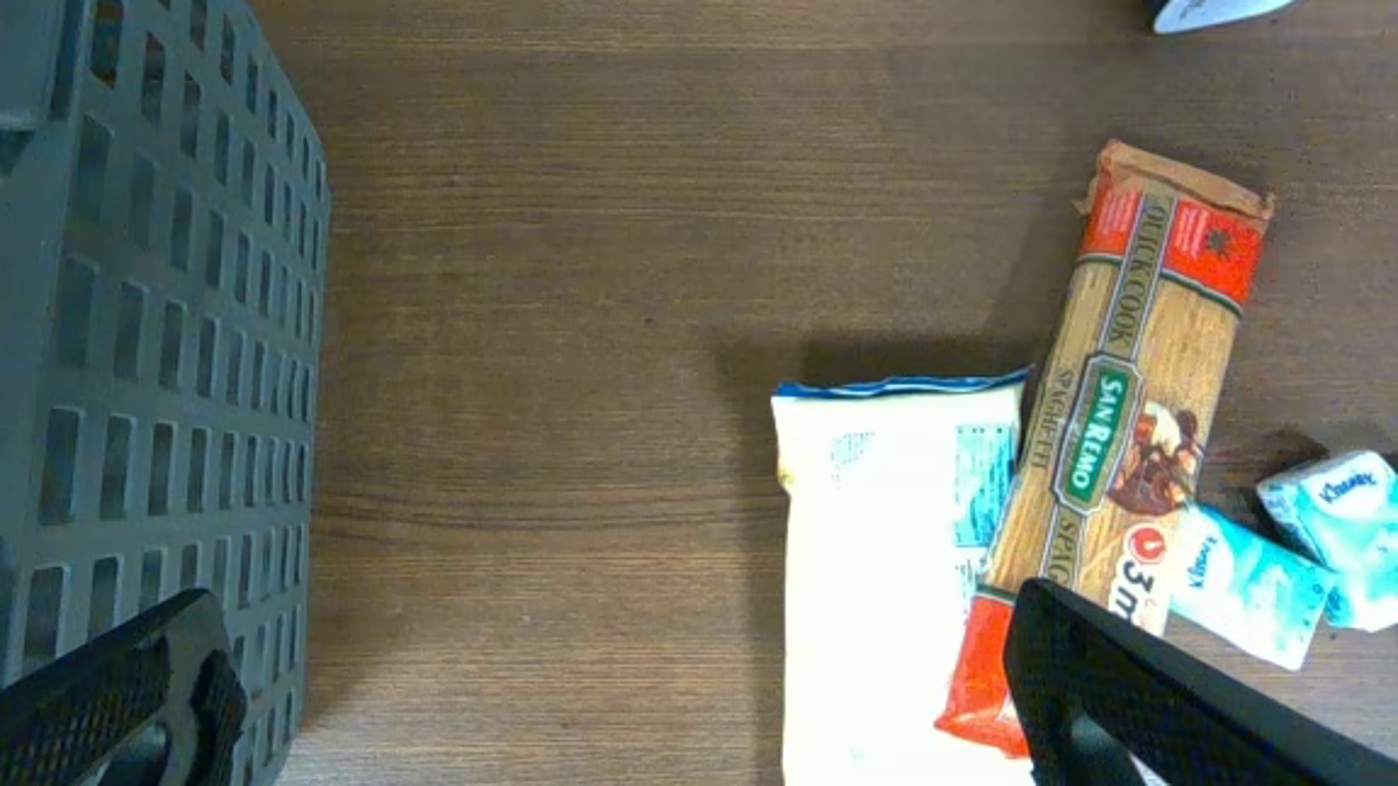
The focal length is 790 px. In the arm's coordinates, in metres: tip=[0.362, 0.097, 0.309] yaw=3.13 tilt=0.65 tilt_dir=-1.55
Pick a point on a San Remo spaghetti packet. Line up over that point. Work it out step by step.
San Remo spaghetti packet: at (1173, 227)
Going straight down, the gripper lands at: (632, 534)
Error right in the picture ≈ 0.274 m
Error up in the picture ≈ 0.157 m
Picture right, in the arm's axes = (cos(yaw), sin(yaw)) = (cos(3.13), sin(3.13)) = (-1.000, 0.012)
Picture up, in the arm's axes = (-sin(yaw), cos(yaw)) = (-0.012, -1.000)
Move = error right × picture right + error up × picture up = 0.274 × (-1.000, 0.012) + 0.157 × (-0.012, -1.000) = (-0.276, -0.154) m
New position = tip + move = (0.362, 0.097) + (-0.276, -0.154) = (0.086, -0.057) m
Distance to move = √((-0.276)² + (-0.154)²) = 0.316 m
Lined up before moving (within 0.02 m)? 0.316 ≥ 0.02, so no
